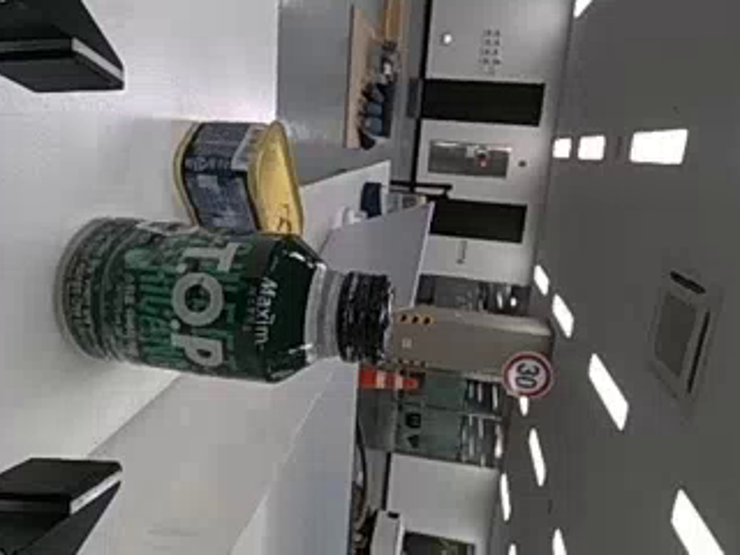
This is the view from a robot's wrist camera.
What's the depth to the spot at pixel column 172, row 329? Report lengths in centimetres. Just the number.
19.5
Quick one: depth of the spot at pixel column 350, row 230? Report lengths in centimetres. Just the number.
107.7
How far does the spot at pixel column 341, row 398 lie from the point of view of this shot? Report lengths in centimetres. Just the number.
43.6
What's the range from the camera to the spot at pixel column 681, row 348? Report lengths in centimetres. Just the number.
371.3
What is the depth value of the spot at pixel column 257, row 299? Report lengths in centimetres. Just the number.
19.0
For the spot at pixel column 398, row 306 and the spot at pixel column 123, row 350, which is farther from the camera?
spot at pixel column 398, row 306
